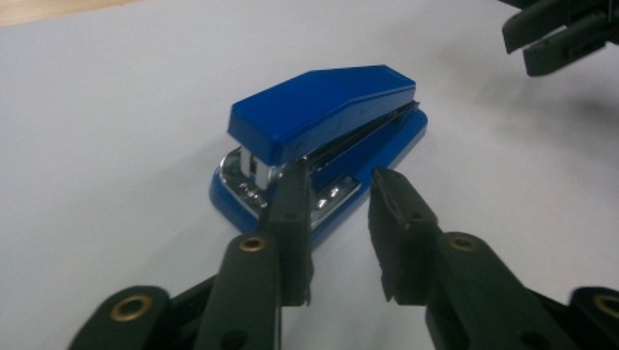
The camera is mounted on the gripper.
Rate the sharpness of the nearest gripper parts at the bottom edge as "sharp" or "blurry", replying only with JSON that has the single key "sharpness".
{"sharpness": "blurry"}
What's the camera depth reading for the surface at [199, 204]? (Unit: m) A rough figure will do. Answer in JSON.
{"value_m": 0.14}
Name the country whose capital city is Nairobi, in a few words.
Kenya
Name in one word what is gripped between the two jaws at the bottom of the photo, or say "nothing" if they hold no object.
Nothing
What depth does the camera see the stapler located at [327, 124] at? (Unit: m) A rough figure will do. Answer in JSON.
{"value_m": 0.12}
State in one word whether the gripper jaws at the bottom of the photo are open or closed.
Open
